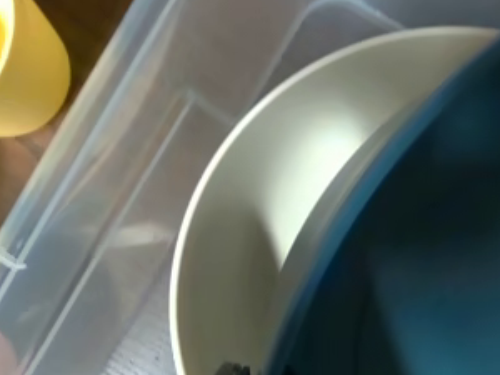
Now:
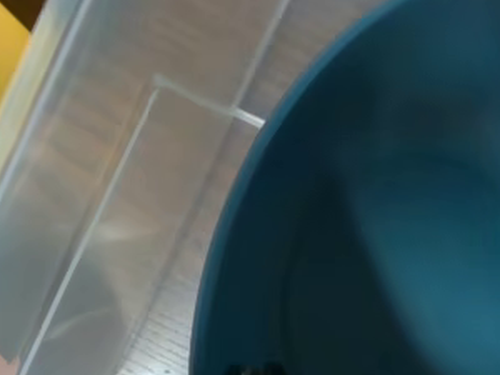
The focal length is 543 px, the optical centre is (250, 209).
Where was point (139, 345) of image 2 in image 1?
[131, 332]
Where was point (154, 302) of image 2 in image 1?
[151, 293]
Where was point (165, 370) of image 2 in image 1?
[155, 357]
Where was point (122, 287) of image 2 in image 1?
[122, 277]
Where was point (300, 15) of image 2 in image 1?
[308, 42]
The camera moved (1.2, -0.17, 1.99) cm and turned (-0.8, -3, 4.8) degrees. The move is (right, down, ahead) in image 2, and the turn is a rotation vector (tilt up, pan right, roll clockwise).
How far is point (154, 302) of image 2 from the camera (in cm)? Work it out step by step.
Match in image 1: (151, 293)
Lens distortion: small
With the camera's turn undone = (151, 293) rotated by (0.8, 3, -4.8) degrees = (187, 291)
Parallax in x = 187 − 154 = 33 px
Pixels from centre = 187 − 250 = -63 px
Depth = (focal length × move right − pixels from centre × move ahead) / parallax = (543 × 1.2 − (-63) × 1.99) / 33 = (651.6 − (-125.37)) / 33 = 776.97 / 33 = 23.5 cm
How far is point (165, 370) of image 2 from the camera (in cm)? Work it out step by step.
Match in image 1: (155, 357)
Lens distortion: small
With the camera's turn undone = (155, 357) rotated by (0.8, 3, -4.8) degrees = (197, 354)
Parallax in x = 197 − 165 = 32 px
Pixels from centre = 197 − 250 = -53 px
Depth = (focal length × move right − pixels from centre × move ahead) / parallax = (543 × 1.2 − (-53) × 1.99) / 32 = (651.6 − (-105.47)) / 32 = 757.07 / 32 = 23.7 cm
